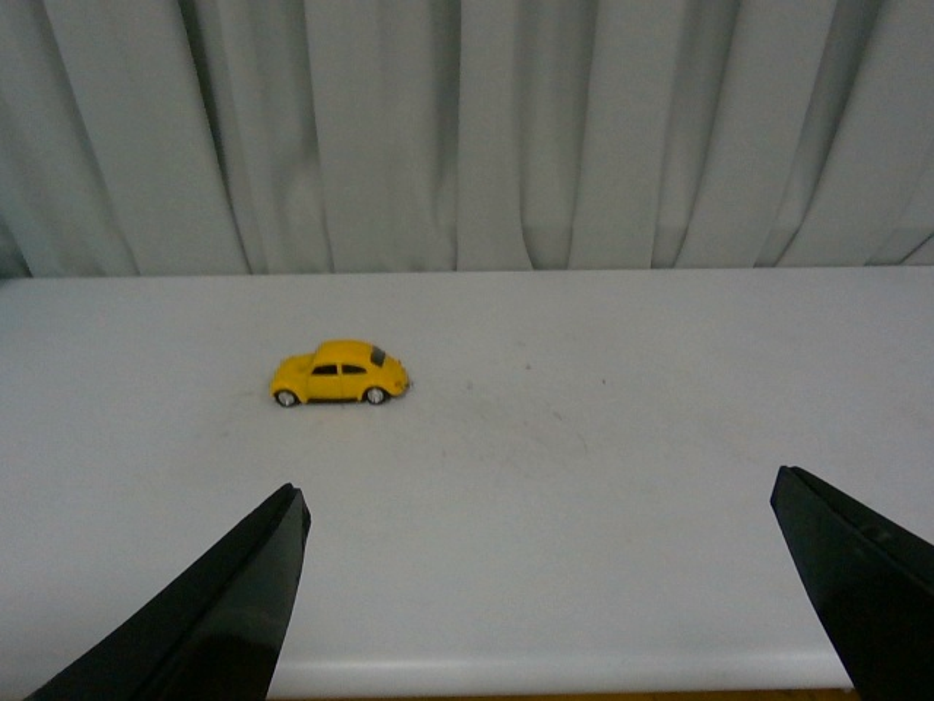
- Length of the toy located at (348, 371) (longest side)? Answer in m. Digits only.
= 0.108
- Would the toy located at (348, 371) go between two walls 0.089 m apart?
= yes
